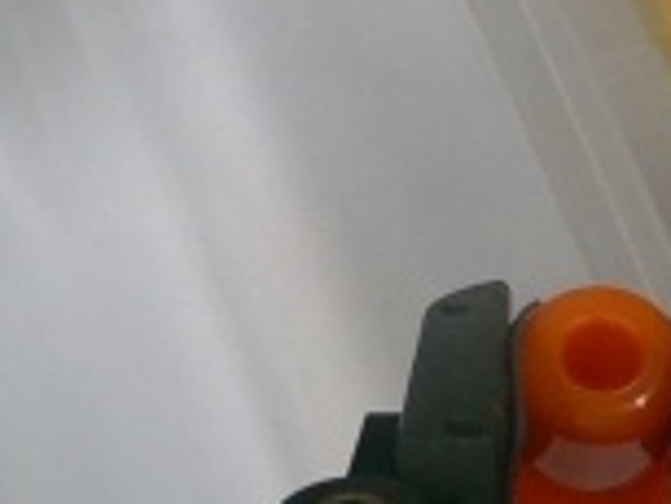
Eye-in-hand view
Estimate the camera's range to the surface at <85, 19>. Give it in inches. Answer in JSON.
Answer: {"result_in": 14.9}
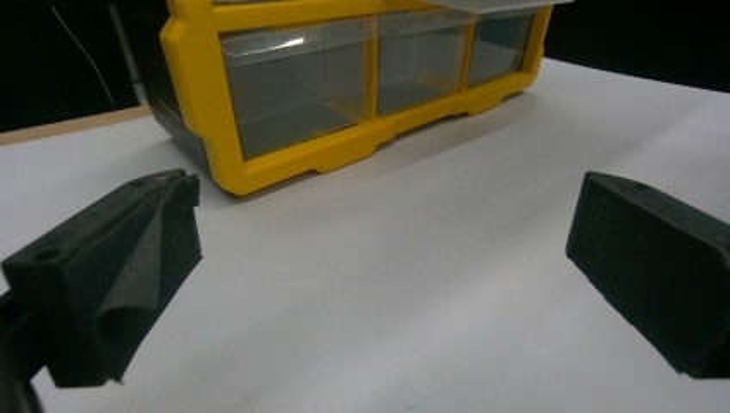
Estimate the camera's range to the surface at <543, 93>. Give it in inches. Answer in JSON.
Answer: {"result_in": 18.1}
